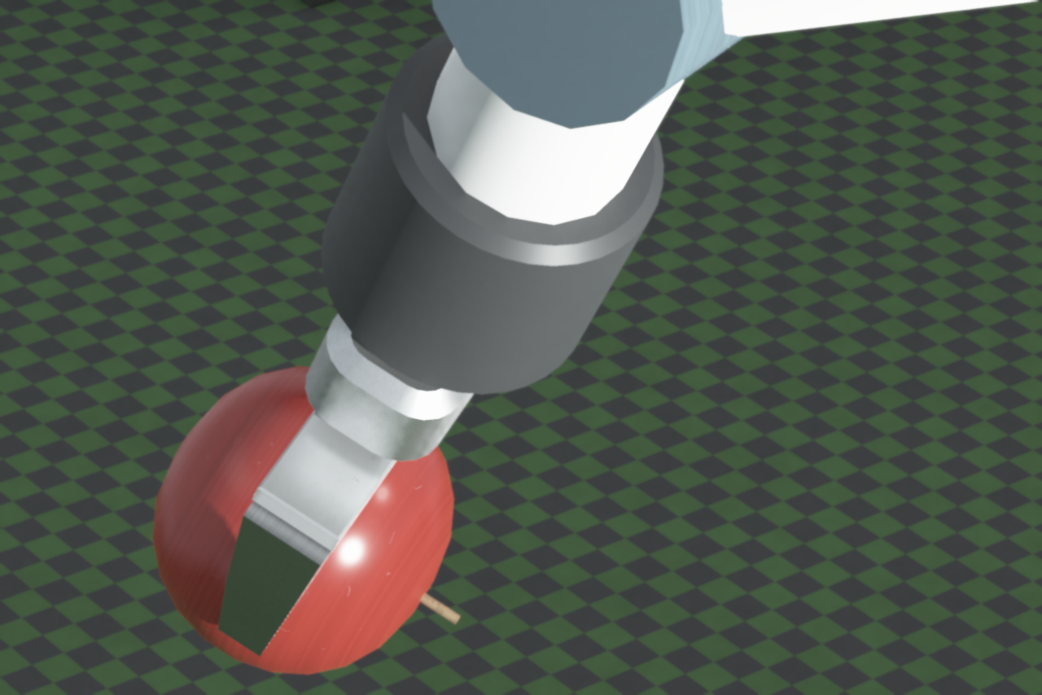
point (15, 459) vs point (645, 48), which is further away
point (15, 459)
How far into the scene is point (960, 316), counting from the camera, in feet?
approx. 11.2 feet
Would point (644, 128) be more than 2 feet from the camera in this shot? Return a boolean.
true
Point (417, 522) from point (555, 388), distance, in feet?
approx. 7.4 feet
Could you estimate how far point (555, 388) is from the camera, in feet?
approx. 10.8 feet
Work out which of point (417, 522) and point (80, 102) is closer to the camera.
point (417, 522)
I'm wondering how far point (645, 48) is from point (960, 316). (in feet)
approx. 8.5 feet
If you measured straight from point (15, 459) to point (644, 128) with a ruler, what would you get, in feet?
approx. 7.5 feet
